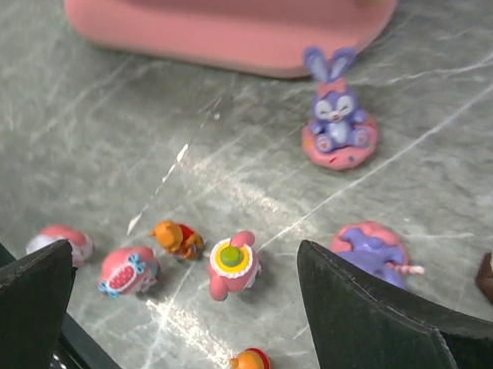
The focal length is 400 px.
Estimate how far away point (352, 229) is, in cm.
30.9
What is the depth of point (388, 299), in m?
0.09
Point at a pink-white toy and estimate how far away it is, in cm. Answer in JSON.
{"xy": [234, 268], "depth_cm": 30.0}
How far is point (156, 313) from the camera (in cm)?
37.2
